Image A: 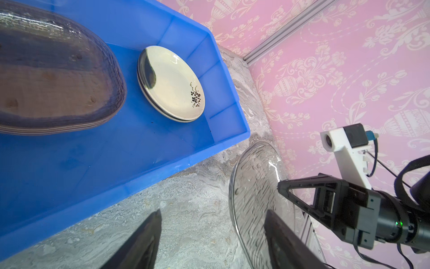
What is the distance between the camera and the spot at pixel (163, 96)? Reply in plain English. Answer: From the viewpoint of this photo, the spot at pixel (163, 96) is 27.9 cm away.
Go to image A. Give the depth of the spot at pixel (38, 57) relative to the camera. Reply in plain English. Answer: The camera sees the spot at pixel (38, 57) at a depth of 17.4 cm.
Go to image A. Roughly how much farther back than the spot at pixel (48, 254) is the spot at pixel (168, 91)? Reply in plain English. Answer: Relative to the spot at pixel (48, 254), the spot at pixel (168, 91) is further back by 14.3 cm.
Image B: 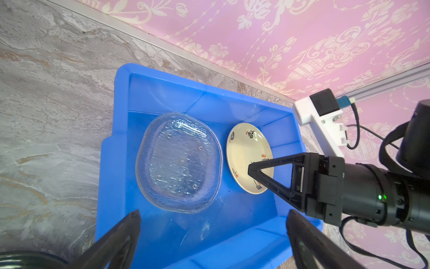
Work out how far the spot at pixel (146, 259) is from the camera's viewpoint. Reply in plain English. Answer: The z-distance from the camera to the spot at pixel (146, 259) is 20.0 cm.
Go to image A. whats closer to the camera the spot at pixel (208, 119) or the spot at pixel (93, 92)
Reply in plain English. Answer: From the camera's viewpoint, the closer of the spot at pixel (208, 119) and the spot at pixel (93, 92) is the spot at pixel (93, 92).
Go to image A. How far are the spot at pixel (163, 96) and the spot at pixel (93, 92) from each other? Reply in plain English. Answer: The actual distance between the spot at pixel (163, 96) and the spot at pixel (93, 92) is close to 10.4 cm.
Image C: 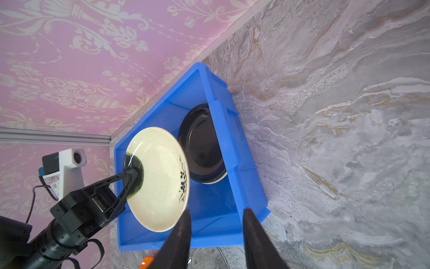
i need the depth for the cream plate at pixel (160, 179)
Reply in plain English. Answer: The cream plate at pixel (160, 179) is at a depth of 25.5 cm.
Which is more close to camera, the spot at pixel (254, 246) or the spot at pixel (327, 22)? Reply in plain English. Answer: Looking at the spot at pixel (254, 246) and the spot at pixel (327, 22), the camera sits closer to the spot at pixel (254, 246).
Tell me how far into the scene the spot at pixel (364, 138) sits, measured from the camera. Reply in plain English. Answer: In this image, the depth of the spot at pixel (364, 138) is roughly 18.6 cm.
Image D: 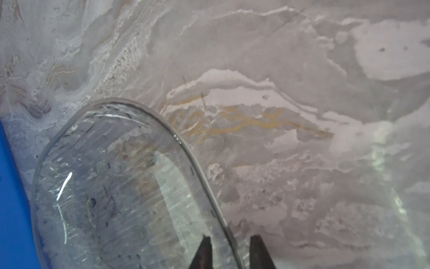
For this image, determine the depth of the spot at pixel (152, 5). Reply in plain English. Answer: The spot at pixel (152, 5) appears at a camera distance of 11.5 cm.
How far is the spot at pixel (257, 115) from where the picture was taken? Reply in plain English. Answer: The spot at pixel (257, 115) appears at a camera distance of 9.4 cm.
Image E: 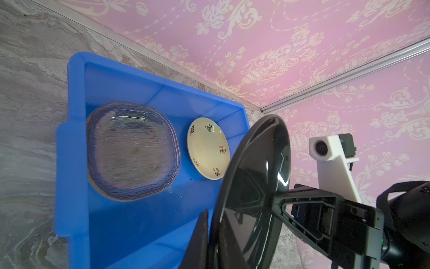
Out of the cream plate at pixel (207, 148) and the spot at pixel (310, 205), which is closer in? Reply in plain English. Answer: Comparing the cream plate at pixel (207, 148) and the spot at pixel (310, 205), the smaller distance from the camera belongs to the spot at pixel (310, 205).
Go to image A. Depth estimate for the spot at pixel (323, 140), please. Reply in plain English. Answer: Along the camera's viewing axis, the spot at pixel (323, 140) is 24.8 cm out.
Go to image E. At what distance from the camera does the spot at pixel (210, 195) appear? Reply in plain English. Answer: The spot at pixel (210, 195) is at a depth of 35.7 cm.
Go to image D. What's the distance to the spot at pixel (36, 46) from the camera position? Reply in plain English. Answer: The camera sees the spot at pixel (36, 46) at a depth of 16.8 cm.
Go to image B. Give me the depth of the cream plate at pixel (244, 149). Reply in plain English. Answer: The cream plate at pixel (244, 149) appears at a camera distance of 35.8 cm.
